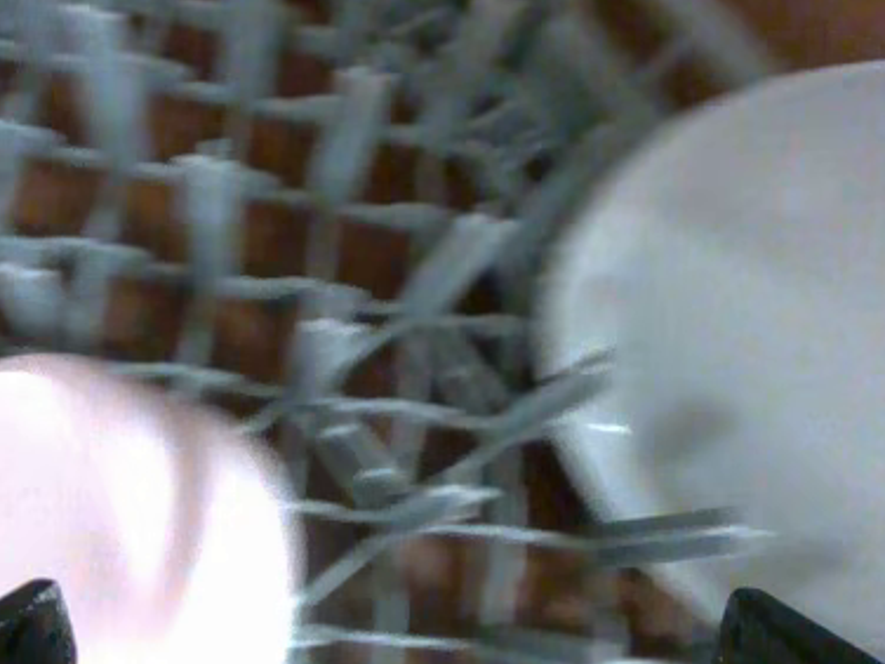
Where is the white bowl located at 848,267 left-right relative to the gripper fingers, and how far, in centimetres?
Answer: 15.4 to the right
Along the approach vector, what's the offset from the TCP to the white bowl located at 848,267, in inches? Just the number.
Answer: 6.7
